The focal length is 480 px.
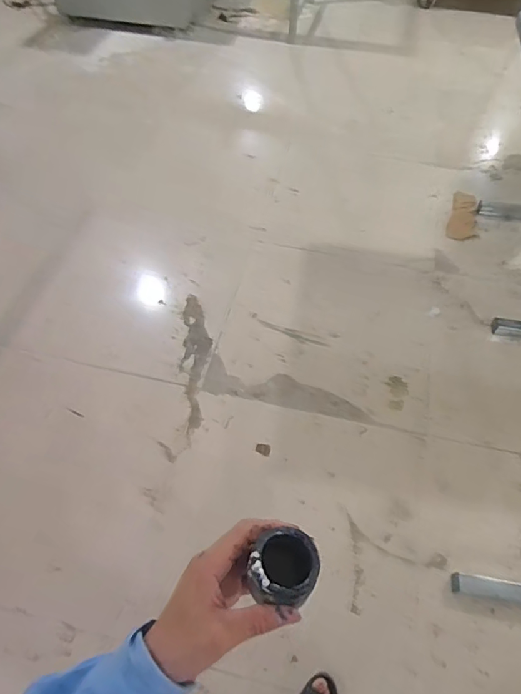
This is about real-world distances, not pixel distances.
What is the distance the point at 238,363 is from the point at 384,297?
0.691 metres

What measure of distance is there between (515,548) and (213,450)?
979 millimetres

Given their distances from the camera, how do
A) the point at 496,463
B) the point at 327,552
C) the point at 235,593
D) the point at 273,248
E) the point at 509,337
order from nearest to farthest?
1. the point at 235,593
2. the point at 327,552
3. the point at 496,463
4. the point at 509,337
5. the point at 273,248

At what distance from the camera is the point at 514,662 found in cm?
129.3

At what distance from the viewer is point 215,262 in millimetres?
2108

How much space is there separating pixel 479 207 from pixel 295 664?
2062mm

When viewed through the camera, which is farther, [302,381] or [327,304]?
[327,304]

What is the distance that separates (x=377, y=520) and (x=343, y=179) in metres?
1.627

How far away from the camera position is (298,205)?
233.9cm

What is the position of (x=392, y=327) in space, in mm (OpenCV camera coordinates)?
(537, -77, 1946)

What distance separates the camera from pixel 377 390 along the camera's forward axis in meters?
1.798

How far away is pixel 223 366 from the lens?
179.8cm

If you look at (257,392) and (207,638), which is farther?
(257,392)

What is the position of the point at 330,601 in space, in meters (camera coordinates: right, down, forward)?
(0.200, 0.725, 1.363)

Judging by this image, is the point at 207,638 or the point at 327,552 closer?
the point at 207,638

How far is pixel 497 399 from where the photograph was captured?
1.845m

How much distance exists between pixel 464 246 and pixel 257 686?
1889 millimetres

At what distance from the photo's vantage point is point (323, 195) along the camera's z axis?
2348 millimetres

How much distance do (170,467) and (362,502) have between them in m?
0.629

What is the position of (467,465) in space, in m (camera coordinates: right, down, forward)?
(0.699, 0.402, 1.615)

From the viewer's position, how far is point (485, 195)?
2.509 metres

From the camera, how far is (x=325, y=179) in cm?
241.0

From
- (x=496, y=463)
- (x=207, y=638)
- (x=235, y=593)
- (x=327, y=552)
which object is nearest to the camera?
(x=207, y=638)
